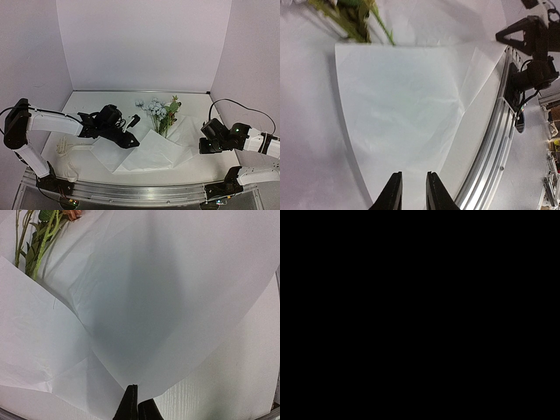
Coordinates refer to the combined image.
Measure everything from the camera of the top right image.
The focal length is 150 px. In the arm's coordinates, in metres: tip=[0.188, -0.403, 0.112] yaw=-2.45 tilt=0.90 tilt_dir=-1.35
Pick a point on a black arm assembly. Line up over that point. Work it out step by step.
Black arm assembly: at (538, 48)
Going straight down, the gripper lands at: (376, 163)
Gap right in the picture: about 0.206 m
Gap up in the picture: about 0.169 m
Picture right, in the arm's axes = (cos(yaw), sin(yaw)) = (cos(-2.45), sin(-2.45)) = (-0.770, -0.638)
Picture up, in the arm's axes = (-sin(yaw), cos(yaw)) = (0.638, -0.770)
Move = gap right * picture right + gap up * picture up = 0.206 * (-0.770, -0.638) + 0.169 * (0.638, -0.770) = (-0.051, -0.262) m
Goal = tip + move = (0.188, -0.403) + (-0.051, -0.262) = (0.137, -0.665) m
Distance to move = sqrt((-0.051)^2 + (-0.262)^2) = 0.267 m
Lined up to begin with (within 0.02 m)? 0.267 >= 0.02, so no
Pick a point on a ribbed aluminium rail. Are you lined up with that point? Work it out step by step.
Ribbed aluminium rail: at (490, 157)
Going straight down, the gripper lands at: (376, 163)
Gap right in the picture: about 0.233 m
Gap up in the picture: about -0.004 m
Picture right, in the arm's axes = (cos(yaw), sin(yaw)) = (cos(-2.45), sin(-2.45)) = (-0.770, -0.638)
Picture up, in the arm's axes = (-sin(yaw), cos(yaw)) = (0.638, -0.770)
Move = gap right * picture right + gap up * picture up = 0.233 * (-0.770, -0.638) + (-0.004) * (0.638, -0.770) = (-0.182, -0.146) m
Goal = tip + move = (0.188, -0.403) + (-0.182, -0.146) = (0.006, -0.549) m
Distance to move = sqrt((-0.182)^2 + (-0.146)^2) = 0.233 m
Lined up (within 0.02 m)? 0.233 >= 0.02, so no
